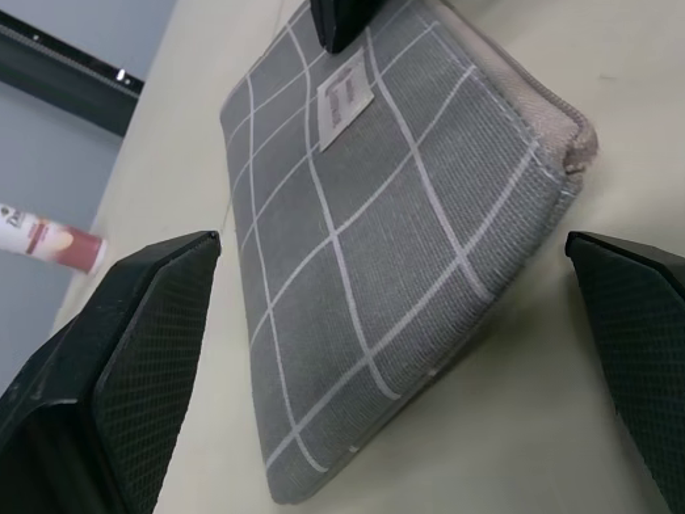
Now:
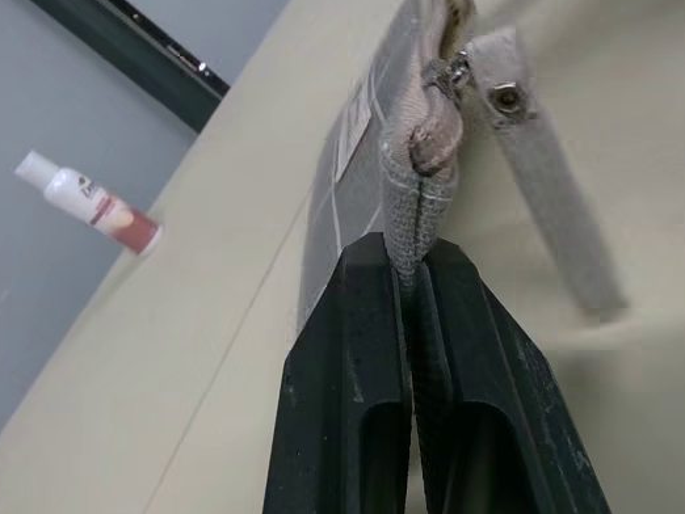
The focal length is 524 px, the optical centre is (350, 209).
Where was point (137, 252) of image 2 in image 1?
[86, 271]
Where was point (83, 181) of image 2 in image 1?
[6, 211]
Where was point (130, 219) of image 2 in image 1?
[69, 239]
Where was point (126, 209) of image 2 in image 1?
[62, 230]
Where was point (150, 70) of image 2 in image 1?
[56, 83]
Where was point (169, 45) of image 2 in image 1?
[70, 53]
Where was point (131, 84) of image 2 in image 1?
[40, 103]
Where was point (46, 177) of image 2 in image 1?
out of view
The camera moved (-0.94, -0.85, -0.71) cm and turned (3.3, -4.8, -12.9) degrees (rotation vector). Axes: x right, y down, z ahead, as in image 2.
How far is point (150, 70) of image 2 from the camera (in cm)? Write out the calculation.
Match in image 1: (56, 83)
Lens distortion: small
Without the rotation = (56, 83) rotated by (-3.3, 4.8, 12.9) degrees = (144, 65)
Disparity in x = 144 - 150 = -6 px, too small to triangulate
Depth by eye ≈ 89.3 cm
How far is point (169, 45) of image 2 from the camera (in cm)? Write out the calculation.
Match in image 1: (70, 53)
Lens distortion: small
Without the rotation = (70, 53) rotated by (-3.3, 4.8, 12.9) degrees = (164, 40)
Disparity in x = 164 - 169 = -5 px, too small to triangulate
Depth by eye ≈ 89.5 cm
